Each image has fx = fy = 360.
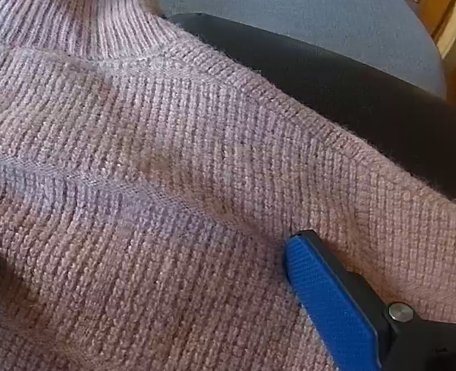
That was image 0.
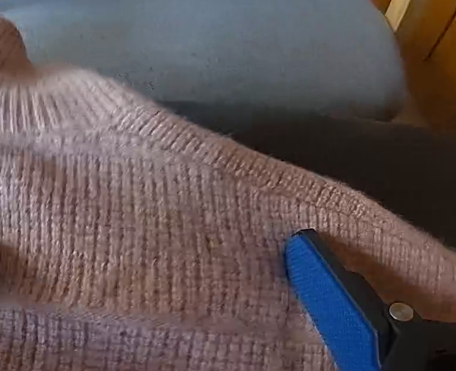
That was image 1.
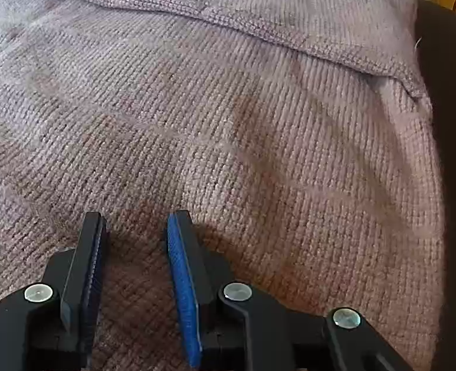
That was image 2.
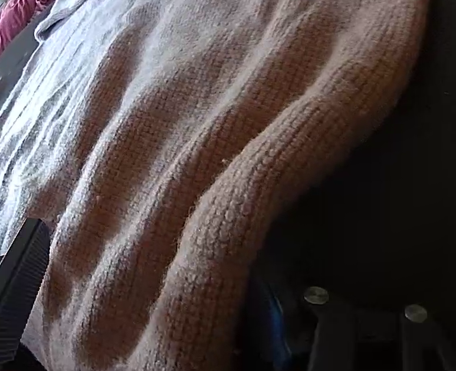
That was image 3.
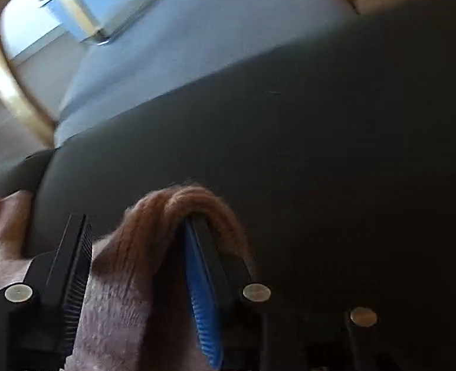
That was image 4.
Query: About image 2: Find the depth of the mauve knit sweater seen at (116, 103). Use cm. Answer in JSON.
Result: {"estimate_cm": 15.5}
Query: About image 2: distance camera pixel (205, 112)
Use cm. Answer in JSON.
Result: {"estimate_cm": 15.6}
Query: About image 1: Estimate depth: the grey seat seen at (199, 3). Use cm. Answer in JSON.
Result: {"estimate_cm": 32.6}
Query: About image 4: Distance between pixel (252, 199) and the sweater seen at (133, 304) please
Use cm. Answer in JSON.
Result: {"estimate_cm": 9.8}
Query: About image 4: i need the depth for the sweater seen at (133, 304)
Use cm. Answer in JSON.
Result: {"estimate_cm": 11.2}
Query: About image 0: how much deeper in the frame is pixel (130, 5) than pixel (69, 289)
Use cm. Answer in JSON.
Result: {"estimate_cm": 6.7}
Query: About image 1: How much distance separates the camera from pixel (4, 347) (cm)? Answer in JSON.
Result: {"estimate_cm": 8.4}
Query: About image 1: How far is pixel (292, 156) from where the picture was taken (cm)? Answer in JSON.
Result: {"estimate_cm": 15.9}
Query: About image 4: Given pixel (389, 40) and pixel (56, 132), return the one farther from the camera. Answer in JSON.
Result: {"estimate": "pixel (56, 132)"}
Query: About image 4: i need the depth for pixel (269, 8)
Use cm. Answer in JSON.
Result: {"estimate_cm": 44.1}
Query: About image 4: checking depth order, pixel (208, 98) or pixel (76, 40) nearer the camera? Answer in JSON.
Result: {"estimate": "pixel (208, 98)"}
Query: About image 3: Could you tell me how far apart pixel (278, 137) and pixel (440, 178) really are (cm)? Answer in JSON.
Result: {"estimate_cm": 6.3}
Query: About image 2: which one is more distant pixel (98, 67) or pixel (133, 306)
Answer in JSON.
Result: {"estimate": "pixel (98, 67)"}
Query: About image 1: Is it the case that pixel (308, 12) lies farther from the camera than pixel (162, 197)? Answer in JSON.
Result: {"estimate": true}
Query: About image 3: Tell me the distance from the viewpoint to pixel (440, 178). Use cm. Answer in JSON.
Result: {"estimate_cm": 11.2}
